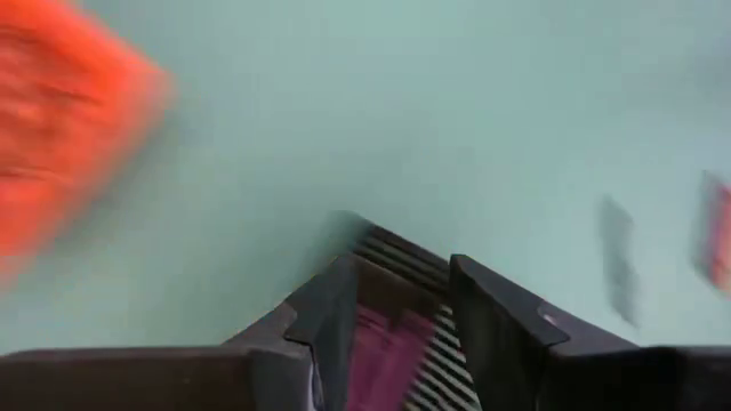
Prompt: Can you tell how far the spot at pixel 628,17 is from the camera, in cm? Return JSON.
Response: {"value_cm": 31.1}

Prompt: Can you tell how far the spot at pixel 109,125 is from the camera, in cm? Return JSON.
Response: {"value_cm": 17.8}

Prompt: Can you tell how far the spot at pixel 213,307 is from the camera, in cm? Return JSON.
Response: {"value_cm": 19.5}

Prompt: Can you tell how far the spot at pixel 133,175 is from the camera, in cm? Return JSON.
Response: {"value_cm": 18.4}

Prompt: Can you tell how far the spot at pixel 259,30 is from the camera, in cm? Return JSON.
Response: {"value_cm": 21.1}

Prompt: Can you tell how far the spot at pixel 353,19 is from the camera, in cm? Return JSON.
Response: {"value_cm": 23.1}

